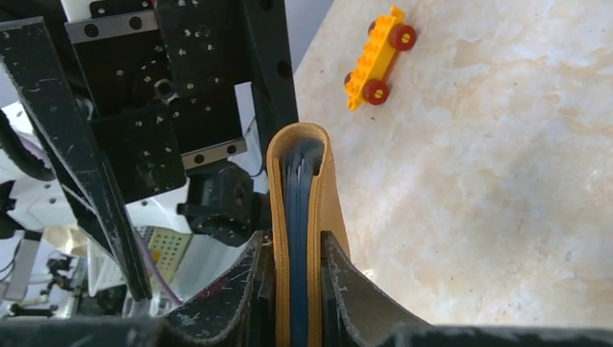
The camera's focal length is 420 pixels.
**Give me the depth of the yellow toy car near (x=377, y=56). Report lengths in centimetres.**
45.3 cm

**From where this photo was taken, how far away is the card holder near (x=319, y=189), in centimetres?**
12.0 cm

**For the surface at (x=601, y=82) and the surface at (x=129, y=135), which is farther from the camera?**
the surface at (x=601, y=82)

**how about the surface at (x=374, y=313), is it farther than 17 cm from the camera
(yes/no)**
no

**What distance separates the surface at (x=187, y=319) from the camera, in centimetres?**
7.3 cm

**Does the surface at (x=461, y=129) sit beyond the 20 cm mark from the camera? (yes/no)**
yes

